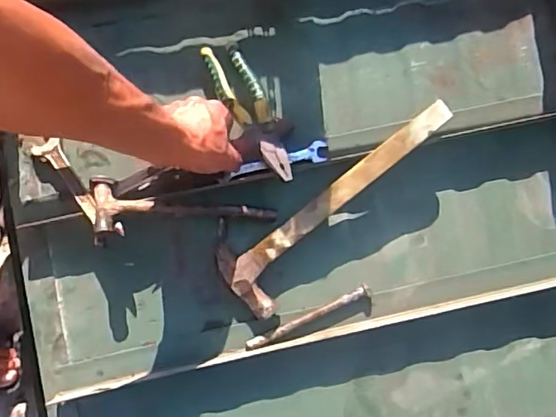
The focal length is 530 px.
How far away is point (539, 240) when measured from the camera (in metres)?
0.671

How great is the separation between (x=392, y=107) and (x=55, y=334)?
0.499 meters

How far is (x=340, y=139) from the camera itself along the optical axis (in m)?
0.665

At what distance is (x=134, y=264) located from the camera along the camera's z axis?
653 mm

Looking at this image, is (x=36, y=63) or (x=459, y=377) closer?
(x=36, y=63)

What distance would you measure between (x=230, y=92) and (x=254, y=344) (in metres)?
0.302

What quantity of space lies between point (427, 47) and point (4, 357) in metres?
0.816

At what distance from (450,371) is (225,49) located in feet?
1.592

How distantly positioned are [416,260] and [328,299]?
0.121 metres

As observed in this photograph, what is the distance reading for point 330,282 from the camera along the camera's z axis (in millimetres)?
654

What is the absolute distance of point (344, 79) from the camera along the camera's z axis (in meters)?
0.677

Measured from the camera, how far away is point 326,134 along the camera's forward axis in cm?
66.5

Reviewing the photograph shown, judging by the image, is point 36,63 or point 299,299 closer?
point 36,63

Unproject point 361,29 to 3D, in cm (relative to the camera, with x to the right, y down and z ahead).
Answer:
(10.6, -22.7, 67.8)

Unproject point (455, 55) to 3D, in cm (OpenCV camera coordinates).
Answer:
(22.7, -19.7, 68.5)

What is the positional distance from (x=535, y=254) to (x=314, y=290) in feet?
0.922

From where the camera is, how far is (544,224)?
67.6 centimetres

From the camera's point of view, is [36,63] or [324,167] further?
[324,167]

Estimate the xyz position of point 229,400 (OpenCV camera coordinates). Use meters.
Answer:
(-0.059, 0.234, 0.652)

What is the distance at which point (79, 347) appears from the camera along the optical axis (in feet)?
2.101

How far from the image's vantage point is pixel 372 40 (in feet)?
2.228
